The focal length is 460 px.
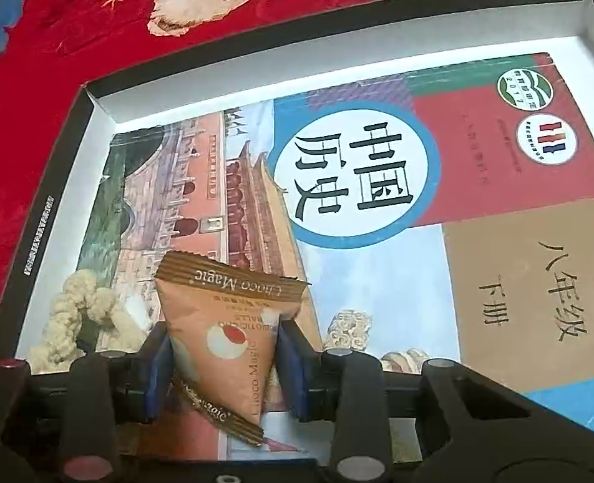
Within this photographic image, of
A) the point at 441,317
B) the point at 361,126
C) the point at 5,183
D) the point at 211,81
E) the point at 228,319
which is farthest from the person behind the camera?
the point at 5,183

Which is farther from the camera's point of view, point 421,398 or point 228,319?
point 228,319

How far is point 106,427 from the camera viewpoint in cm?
6.4

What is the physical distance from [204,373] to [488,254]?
11.7 cm

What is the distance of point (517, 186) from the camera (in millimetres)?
185

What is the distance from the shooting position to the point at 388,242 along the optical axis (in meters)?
0.191

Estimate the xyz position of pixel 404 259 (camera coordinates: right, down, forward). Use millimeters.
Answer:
(44, 8, 185)

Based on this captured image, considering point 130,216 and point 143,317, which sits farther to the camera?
point 130,216

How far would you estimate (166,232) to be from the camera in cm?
22.5

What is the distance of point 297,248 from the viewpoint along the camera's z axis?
0.201m

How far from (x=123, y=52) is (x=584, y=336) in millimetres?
374

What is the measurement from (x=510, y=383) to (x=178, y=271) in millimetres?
120

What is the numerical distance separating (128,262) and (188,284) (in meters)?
0.101

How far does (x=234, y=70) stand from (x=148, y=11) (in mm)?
184

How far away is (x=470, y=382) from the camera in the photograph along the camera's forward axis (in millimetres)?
83

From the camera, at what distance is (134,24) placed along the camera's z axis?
367mm

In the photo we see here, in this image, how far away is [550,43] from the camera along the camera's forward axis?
0.719 feet

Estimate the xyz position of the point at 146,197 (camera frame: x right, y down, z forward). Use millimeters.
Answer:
(-80, -24, 239)

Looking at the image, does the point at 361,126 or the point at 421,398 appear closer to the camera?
the point at 421,398

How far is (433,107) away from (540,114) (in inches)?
2.16

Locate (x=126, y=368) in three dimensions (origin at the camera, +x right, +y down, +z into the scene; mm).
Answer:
(-37, 29, 95)

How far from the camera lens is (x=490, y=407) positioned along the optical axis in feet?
0.253

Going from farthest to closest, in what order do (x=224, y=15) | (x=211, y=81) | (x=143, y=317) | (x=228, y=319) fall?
(x=224, y=15) → (x=211, y=81) → (x=143, y=317) → (x=228, y=319)
